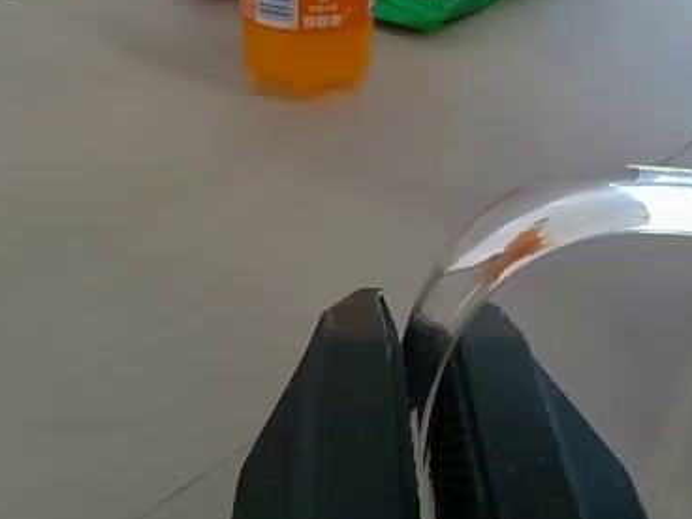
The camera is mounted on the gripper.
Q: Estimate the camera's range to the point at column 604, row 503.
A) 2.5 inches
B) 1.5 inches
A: A
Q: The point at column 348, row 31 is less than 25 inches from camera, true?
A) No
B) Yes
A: B
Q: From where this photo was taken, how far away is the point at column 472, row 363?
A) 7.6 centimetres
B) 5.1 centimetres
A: A
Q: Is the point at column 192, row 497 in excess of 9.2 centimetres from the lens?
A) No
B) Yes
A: B
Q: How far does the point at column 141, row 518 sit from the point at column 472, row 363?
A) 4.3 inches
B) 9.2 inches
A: A
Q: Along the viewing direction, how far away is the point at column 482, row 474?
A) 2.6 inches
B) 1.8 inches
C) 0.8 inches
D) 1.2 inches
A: A
